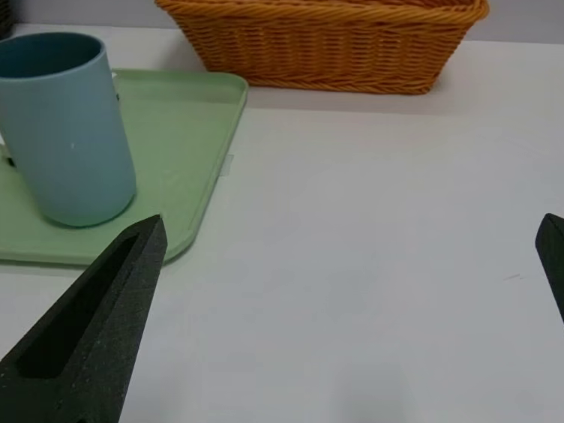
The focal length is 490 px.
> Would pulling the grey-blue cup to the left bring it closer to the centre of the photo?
No
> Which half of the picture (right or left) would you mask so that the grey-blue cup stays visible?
Right
